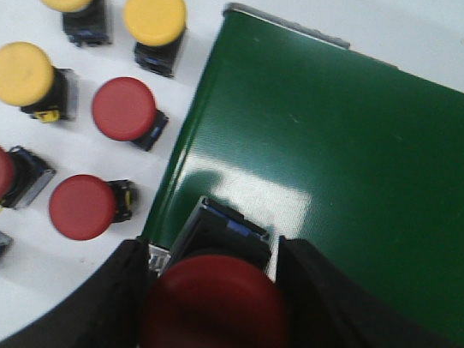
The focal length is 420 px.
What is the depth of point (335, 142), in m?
0.255
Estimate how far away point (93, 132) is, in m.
0.318
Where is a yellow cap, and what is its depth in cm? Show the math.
Pixel: (155, 9)
Endpoints: (123, 15), (185, 15)
Apparent size = 185 - 123 = 62 px
Physical size ≈ 3.6 cm
Distance = focal length · physical size / apparent size = 420 · 3.6 / 62 = 24.4 cm
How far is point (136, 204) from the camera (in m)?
0.317
